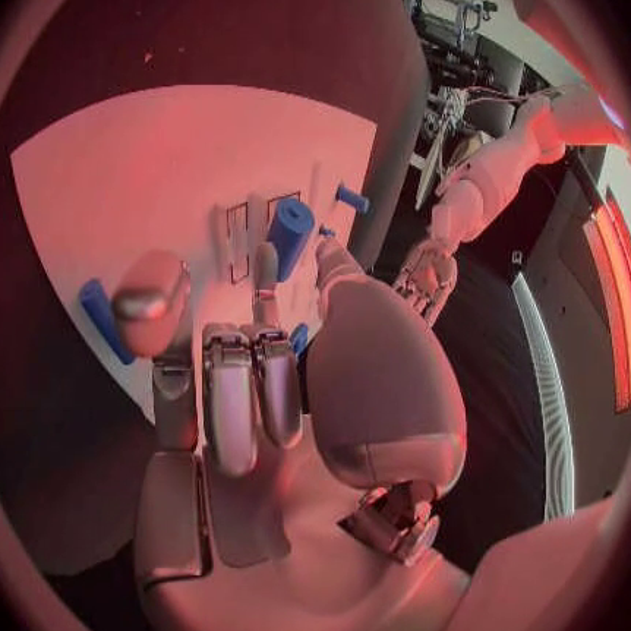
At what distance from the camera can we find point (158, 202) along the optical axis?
0.279 feet

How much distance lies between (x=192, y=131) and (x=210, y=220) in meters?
0.05

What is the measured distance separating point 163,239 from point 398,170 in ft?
1.92

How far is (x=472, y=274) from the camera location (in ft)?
5.49

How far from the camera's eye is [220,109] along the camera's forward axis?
8.7 centimetres

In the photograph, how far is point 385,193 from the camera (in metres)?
0.47

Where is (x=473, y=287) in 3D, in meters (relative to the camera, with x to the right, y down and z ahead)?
(1.519, -0.193, 1.545)

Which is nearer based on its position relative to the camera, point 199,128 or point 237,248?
point 199,128

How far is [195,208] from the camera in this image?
108 mm

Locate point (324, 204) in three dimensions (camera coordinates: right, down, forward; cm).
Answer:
(1.2, -11.3, 23.5)

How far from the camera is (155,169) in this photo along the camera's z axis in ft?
0.24

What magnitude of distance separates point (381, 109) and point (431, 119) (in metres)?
1.29

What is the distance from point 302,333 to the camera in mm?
360

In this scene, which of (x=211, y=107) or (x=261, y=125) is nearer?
(x=211, y=107)

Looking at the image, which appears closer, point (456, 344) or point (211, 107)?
point (211, 107)

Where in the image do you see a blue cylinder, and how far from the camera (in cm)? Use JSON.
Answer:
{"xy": [289, 233], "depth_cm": 14.4}

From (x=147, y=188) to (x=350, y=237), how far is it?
357 millimetres

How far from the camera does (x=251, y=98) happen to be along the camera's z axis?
0.10 meters
